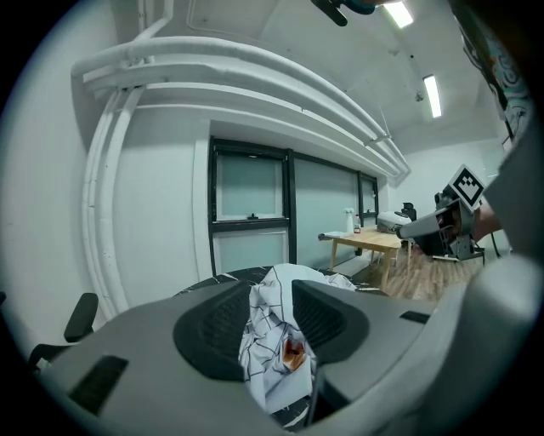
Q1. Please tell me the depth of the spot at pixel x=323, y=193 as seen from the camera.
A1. In this image, the depth of the spot at pixel x=323, y=193 is roughly 1.79 meters.

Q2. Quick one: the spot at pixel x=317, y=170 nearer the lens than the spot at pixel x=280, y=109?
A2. no

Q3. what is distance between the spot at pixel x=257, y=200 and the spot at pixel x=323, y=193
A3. The direct distance between the spot at pixel x=257, y=200 and the spot at pixel x=323, y=193 works out to 1.01 meters.

